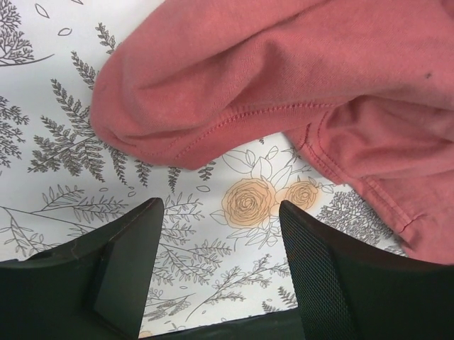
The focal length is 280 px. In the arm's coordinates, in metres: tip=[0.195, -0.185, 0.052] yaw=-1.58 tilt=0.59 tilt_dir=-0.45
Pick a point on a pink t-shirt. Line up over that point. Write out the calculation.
Pink t-shirt: pixel (352, 76)
Spot straight below the gripper: (203, 180)
Offset right in the image ≈ 0.050 m
Offset up in the image ≈ 0.066 m
Image right, in the arm's axes = (cos(yaw), sin(yaw)) = (cos(-1.58), sin(-1.58)) = (-0.009, -1.000)
Image up, in the arm's axes = (-sin(yaw), cos(yaw)) = (1.000, -0.009)
Move = offset right × image right + offset up × image up = 0.050 × (-0.009, -1.000) + 0.066 × (1.000, -0.009) = (0.066, -0.051) m
New position = tip + move = (0.195, -0.185) + (0.066, -0.051) = (0.261, -0.236) m
Length of the move = √(0.066² + (-0.051)²) = 0.083 m
Lined up already (within 0.02 m)? 0.083 ≥ 0.02, so no
